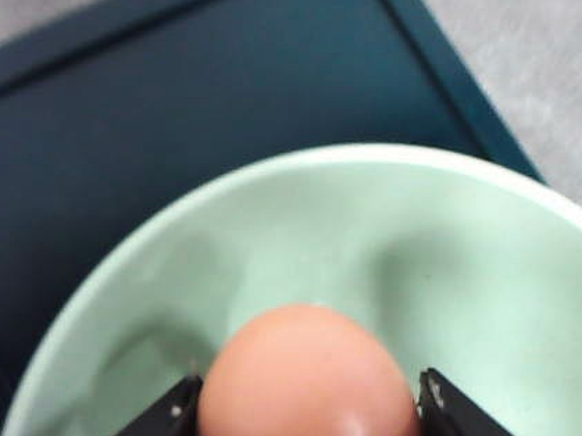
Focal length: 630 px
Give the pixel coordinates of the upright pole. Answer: can't see any upright pole
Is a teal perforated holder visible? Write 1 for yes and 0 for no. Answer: 0
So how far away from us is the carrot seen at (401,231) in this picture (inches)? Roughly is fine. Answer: not found
